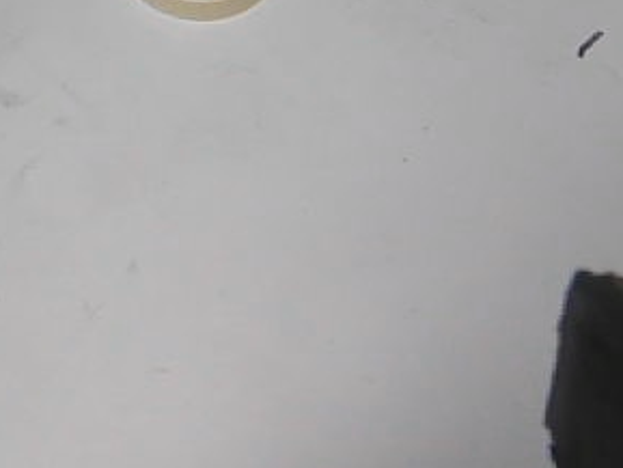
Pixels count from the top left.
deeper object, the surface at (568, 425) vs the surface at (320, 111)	The surface at (320, 111).
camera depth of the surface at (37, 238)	13.7 in.
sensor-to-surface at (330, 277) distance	14.0 in.
